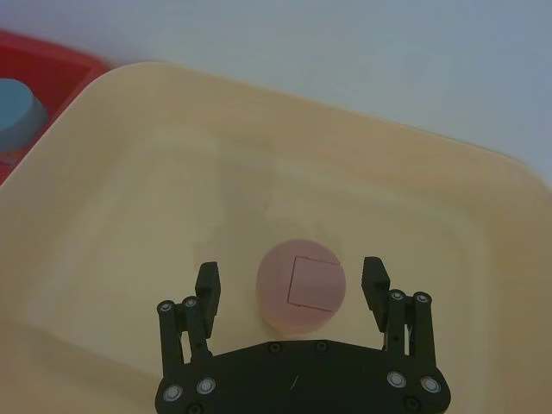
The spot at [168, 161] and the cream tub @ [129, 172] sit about 3.5 centimeters from each other.
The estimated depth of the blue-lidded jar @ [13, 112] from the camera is 22.2 centimeters.
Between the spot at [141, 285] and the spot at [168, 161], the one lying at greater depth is the spot at [168, 161].
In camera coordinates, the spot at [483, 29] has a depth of 22.1 centimeters.
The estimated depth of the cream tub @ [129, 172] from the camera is 30.1 centimeters.
